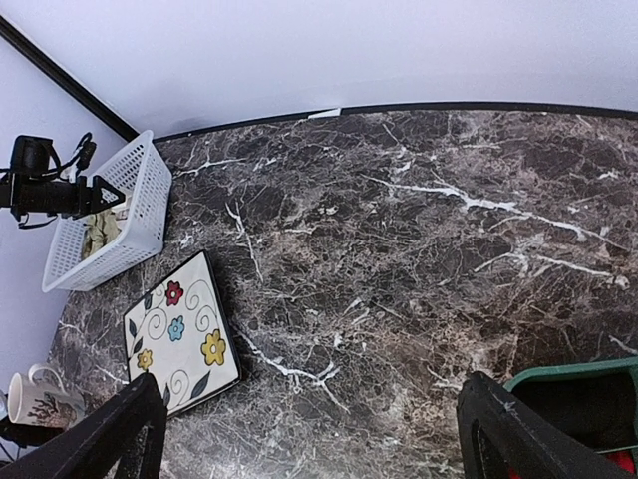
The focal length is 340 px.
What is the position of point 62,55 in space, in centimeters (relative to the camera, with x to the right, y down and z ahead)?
(-58.8, -43.7, 58.1)

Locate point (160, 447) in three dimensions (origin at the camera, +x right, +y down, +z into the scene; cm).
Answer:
(-4.6, 6.5, 8.6)

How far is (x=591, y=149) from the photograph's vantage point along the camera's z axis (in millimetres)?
294

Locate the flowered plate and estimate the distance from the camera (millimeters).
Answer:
(178, 334), 448 millimeters

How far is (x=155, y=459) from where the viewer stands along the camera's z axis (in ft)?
0.266

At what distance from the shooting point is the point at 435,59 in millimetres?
384

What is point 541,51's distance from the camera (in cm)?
30.1

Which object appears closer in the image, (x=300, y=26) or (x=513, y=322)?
(x=513, y=322)

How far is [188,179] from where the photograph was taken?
626mm

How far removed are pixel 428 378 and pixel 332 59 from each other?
16.85 inches

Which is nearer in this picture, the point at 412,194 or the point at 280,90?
the point at 412,194

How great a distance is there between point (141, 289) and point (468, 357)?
0.521m

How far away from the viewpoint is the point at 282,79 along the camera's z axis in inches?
20.31

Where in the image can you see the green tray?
(598, 374)

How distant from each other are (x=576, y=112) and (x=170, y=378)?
0.645 m

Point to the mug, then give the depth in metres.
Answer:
(35, 394), 0.422 metres

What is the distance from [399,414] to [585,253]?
0.795 feet

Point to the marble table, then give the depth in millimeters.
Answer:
(449, 249), 337 millimeters

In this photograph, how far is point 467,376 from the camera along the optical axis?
0.899 ft

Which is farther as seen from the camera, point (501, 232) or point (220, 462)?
point (220, 462)

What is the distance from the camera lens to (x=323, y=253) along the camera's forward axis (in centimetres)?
40.8
